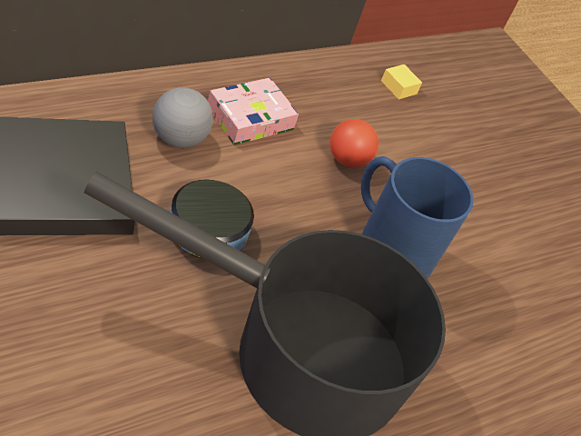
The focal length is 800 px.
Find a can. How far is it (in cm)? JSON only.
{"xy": [215, 211], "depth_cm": 80.5}
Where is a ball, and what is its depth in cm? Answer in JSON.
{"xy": [182, 117], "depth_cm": 85.1}
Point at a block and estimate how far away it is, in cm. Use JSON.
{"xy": [401, 82], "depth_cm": 104.9}
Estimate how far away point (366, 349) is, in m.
0.779
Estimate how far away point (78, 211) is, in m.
0.775
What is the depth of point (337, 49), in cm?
109.7
